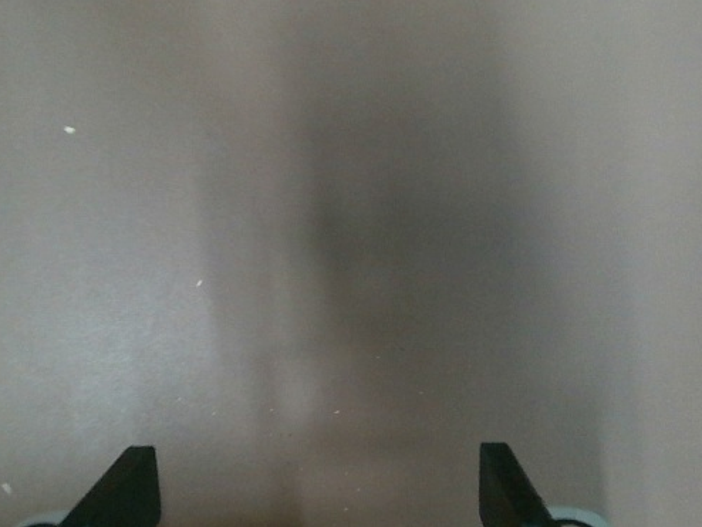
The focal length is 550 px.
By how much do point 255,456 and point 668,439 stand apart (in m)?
0.256

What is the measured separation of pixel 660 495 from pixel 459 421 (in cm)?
14.1

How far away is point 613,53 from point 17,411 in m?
0.398

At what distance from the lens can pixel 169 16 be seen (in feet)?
0.970

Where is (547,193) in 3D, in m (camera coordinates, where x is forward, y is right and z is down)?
(0.335, 0.118, -0.042)

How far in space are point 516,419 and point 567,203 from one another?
13.3cm

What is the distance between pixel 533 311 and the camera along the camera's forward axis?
1.090 ft

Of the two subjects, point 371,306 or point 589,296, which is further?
point 589,296

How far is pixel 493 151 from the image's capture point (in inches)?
12.94

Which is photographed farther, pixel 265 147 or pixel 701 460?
pixel 701 460

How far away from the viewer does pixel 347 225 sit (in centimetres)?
31.2

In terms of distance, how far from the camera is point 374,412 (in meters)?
0.314

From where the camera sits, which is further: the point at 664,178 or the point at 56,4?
the point at 664,178

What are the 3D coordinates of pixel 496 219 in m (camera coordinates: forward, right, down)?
(0.329, 0.086, -0.026)

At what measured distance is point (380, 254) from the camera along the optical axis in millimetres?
316

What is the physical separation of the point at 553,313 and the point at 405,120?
0.145m

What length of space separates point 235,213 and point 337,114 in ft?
0.263

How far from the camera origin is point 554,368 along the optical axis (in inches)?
13.15

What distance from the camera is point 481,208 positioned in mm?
327

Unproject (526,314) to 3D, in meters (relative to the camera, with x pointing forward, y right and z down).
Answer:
(0.331, 0.104, 0.031)

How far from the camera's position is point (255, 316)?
11.90 inches
